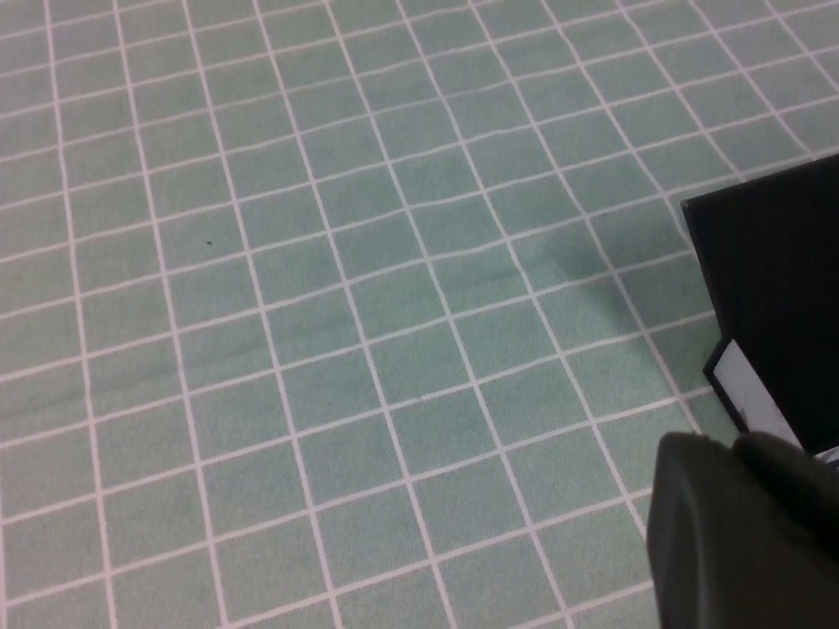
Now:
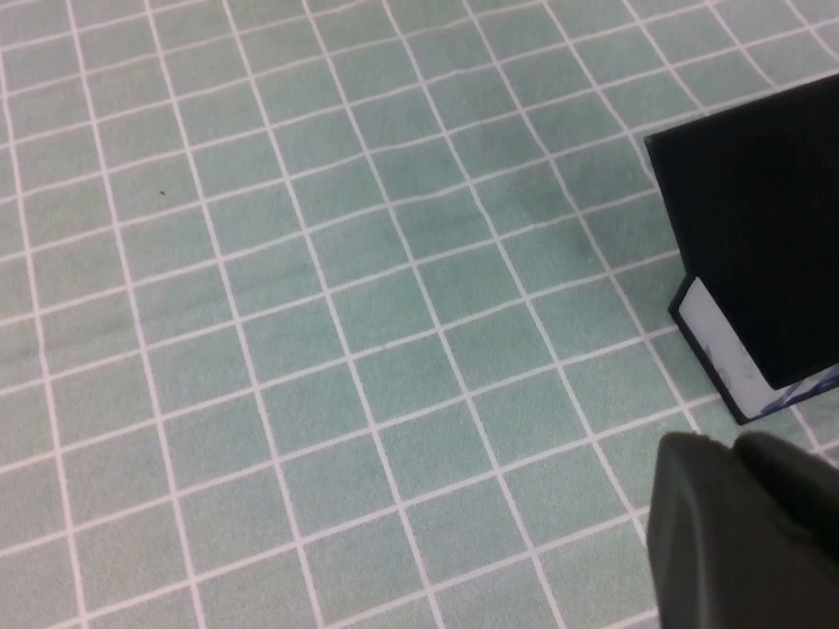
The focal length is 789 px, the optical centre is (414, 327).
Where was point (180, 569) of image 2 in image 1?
[214, 616]
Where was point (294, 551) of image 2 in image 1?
[326, 602]
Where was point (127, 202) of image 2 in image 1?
[175, 251]
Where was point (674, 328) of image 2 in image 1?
[709, 389]
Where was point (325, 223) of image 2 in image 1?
[365, 275]
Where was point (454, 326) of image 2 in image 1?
[489, 381]
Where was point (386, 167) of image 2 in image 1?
[425, 222]
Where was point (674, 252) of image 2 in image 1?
[709, 313]
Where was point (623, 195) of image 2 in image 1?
[658, 256]
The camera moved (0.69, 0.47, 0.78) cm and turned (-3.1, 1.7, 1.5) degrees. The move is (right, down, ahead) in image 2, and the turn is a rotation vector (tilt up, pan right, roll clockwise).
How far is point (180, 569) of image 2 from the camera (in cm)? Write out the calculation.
Same point in image 1: (214, 616)
Lens distortion: small
Corrected for the turn = (214, 616) rotated by (3.1, -1.7, -1.5) degrees = (200, 576)
Shift in x = 200 − 180 = 20 px
Pixels from centre = 200 − 414 = -214 px
Depth = (focal length × move right − pixels from centre × move ahead) / shift = (789 × 0.69 − (-214) × 0.78) / 20 = (544.41 − (-166.92)) / 20 = 711.33 / 20 = 35.6 cm
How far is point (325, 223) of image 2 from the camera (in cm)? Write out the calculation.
Same point in image 1: (365, 275)
Lens distortion: small
Corrected for the turn = (365, 275) rotated by (3.1, -1.7, -1.5) degrees = (339, 233)
Shift in x = 339 − 325 = 14 px
Pixels from centre = 339 − 414 = -75 px
Depth = (focal length × move right − pixels from centre × move ahead) / shift = (789 × 0.69 − (-75) × 0.78) / 14 = (544.41 − (-58.5)) / 14 = 602.91 / 14 = 43.1 cm
